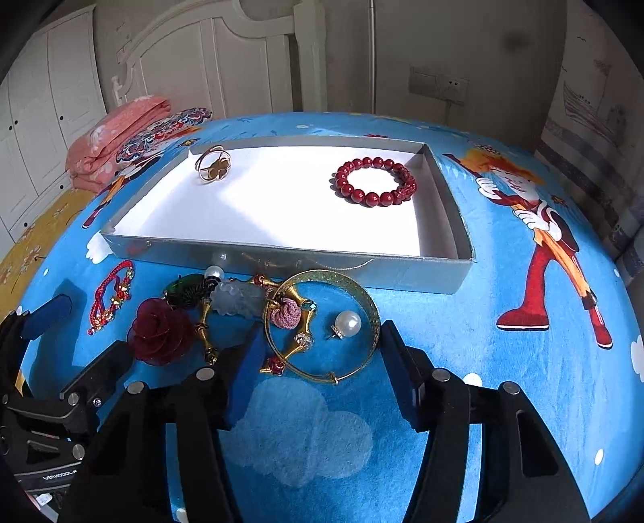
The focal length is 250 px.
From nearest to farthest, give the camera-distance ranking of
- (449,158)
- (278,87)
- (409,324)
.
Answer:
(409,324) < (449,158) < (278,87)

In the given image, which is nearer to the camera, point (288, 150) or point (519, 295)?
point (519, 295)

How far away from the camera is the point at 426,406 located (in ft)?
0.216

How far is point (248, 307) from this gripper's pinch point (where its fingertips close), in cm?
4.4

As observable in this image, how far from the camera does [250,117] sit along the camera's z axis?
40.6 cm

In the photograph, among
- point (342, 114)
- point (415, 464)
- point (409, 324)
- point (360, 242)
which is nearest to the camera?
point (415, 464)

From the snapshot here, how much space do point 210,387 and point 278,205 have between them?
0.167 metres

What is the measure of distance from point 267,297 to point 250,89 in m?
0.915

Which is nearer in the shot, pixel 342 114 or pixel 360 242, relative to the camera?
pixel 360 242

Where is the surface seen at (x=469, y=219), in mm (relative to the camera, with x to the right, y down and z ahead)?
(129, -41, 191)

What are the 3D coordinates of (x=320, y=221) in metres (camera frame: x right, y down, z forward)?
(-0.003, -0.034, 0.189)

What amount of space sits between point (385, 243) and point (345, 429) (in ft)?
0.401

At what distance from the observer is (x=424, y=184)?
0.212 meters

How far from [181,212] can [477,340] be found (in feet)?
0.876

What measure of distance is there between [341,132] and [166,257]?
296mm

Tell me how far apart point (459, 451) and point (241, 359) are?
0.258 ft

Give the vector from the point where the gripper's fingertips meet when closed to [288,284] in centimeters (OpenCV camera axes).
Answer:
(-2.0, -2.7, 0.6)

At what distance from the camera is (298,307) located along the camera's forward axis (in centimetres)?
13.1

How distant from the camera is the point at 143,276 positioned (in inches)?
6.43

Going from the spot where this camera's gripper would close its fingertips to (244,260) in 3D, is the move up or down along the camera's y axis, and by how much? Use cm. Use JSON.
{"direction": "up", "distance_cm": 4.0}

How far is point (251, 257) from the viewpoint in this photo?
0.141m

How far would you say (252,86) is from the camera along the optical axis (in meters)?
0.701

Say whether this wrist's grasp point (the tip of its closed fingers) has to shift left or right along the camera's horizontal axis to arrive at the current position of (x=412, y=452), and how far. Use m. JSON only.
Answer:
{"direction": "right", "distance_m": 0.040}

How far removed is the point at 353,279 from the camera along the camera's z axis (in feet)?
0.470

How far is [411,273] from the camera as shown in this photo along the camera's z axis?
13.1cm

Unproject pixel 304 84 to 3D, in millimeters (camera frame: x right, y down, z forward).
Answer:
(-61, -567, 624)

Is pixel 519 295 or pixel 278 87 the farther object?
pixel 278 87
